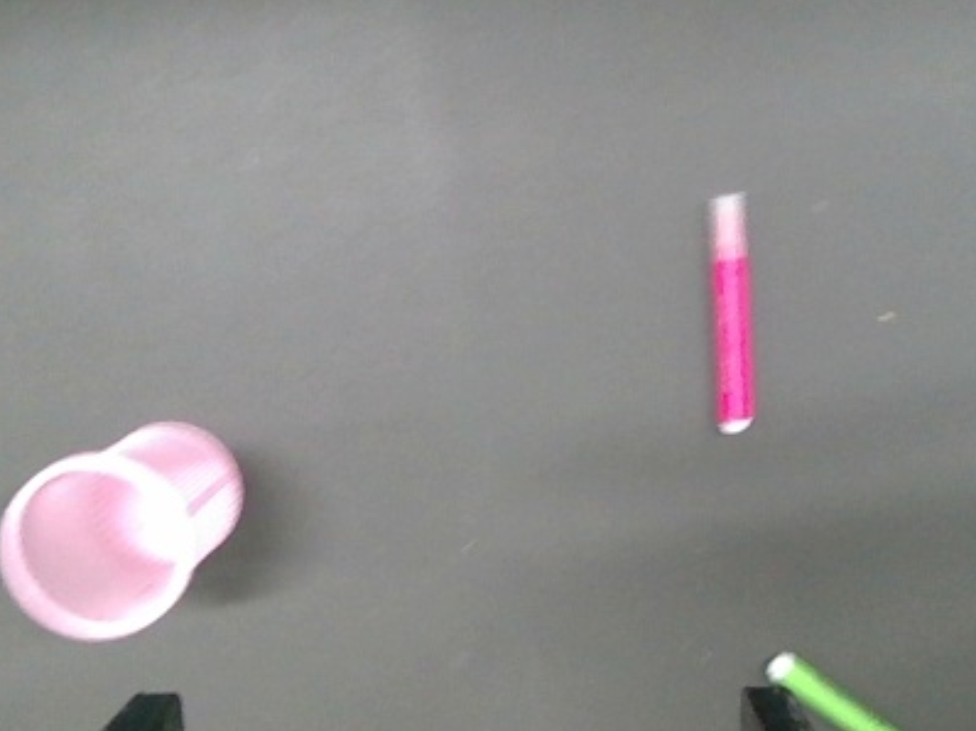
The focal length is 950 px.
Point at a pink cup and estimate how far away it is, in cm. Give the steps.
Position in the image: (104, 540)
Edge pixels: (9, 590), (239, 475)
Apparent span = sqrt((239 - 9)**2 + (590 - 475)**2) = 257 px
Physical span ~ 13.2 cm
Depth = focal length * physical span / apparent span = 950 * 13.2 / 257 = 48.8 cm
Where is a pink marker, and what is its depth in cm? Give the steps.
Position in the image: (729, 229)
Edge pixels: (727, 194), (736, 432)
Apparent span = sqrt((736 - 727)**2 + (432 - 194)**2) = 238 px
Physical span ~ 13.4 cm
Depth = focal length * physical span / apparent span = 950 * 13.4 / 238 = 53.5 cm
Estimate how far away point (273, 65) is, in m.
0.515
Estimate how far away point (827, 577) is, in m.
0.566
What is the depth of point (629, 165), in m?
0.527
